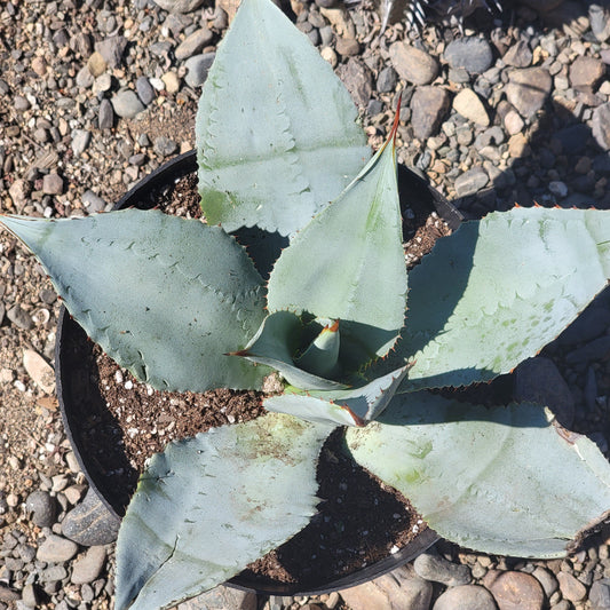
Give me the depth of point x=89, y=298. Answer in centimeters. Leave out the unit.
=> 53.5
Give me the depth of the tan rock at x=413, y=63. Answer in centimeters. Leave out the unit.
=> 79.0
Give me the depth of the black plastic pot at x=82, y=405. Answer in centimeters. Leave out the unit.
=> 67.1
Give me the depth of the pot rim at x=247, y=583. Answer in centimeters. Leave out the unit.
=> 65.2
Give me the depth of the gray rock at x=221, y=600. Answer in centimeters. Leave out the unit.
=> 72.2
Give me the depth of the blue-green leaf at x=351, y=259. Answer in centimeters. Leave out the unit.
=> 54.5
